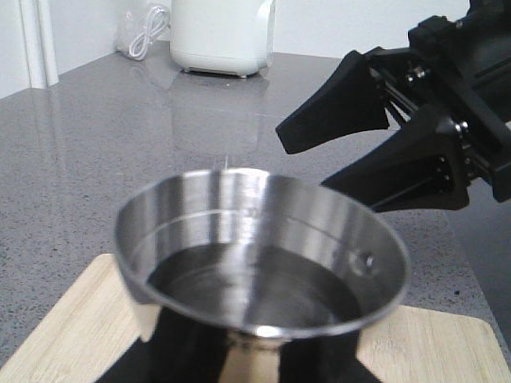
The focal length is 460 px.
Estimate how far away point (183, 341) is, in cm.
6.3
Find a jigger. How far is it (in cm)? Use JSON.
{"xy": [257, 272], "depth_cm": 10.7}
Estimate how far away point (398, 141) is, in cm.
22.5
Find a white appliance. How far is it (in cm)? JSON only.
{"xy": [221, 35], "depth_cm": 91.3}
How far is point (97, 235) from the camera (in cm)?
40.6
